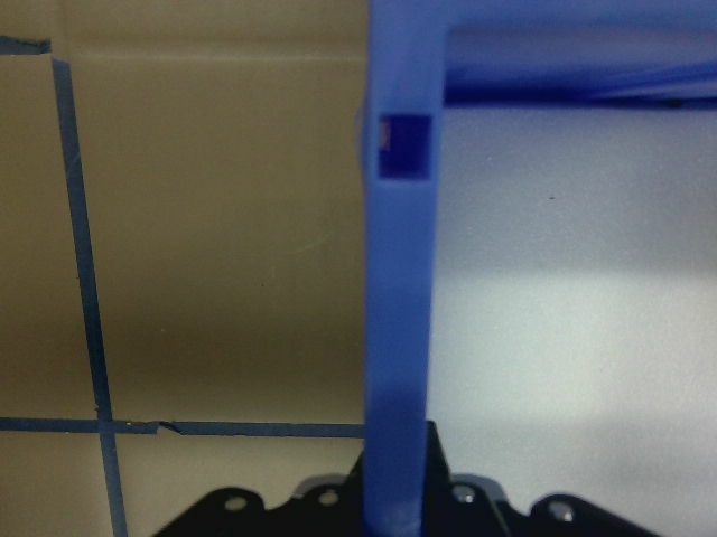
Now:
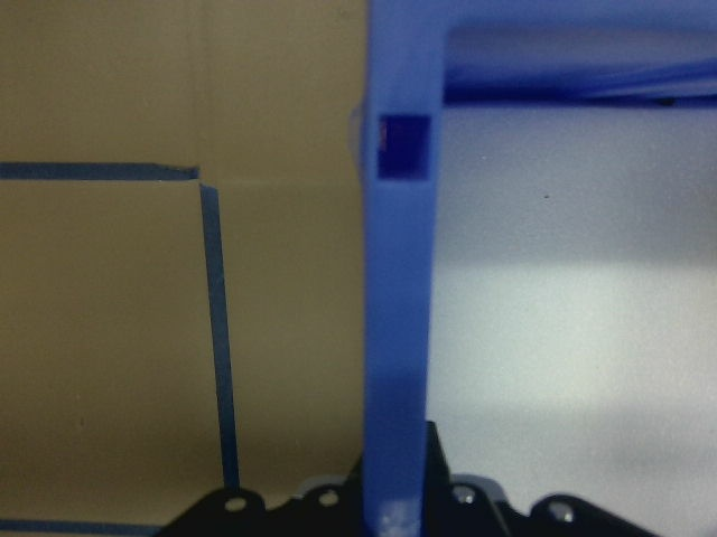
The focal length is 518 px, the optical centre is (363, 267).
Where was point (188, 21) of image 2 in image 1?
out of view
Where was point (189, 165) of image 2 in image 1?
[41, 37]
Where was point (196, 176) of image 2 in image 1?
[48, 49]
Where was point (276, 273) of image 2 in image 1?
[132, 151]
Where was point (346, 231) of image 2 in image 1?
[201, 106]
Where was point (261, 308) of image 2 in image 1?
[120, 187]
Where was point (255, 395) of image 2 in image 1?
[119, 280]
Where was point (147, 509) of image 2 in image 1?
[16, 401]
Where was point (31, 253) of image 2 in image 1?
out of view
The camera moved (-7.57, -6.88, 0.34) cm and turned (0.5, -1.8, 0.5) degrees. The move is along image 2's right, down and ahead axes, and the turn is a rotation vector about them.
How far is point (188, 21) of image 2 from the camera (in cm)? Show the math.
Match in image 1: out of view, so can't triangulate
Depth ≈ 27.6 cm
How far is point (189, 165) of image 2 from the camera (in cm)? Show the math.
Match in image 1: (41, 37)
Lens distortion: small
Corrected for the turn = (41, 37) rotated by (-0.5, 1.8, -0.5) degrees = (62, 49)
Parallax in x = 62 - 189 = -127 px
Pixels from centre = 62 - 363 = -301 px
Depth = (focal length * move right - pixels from centre * move ahead) / parallax = (518 * (-7.57) - (-301) * 0.34) / (-127) = (-3921.26 - (-102.34)) / (-127) = -3818.92 / (-127) = 30.1 cm
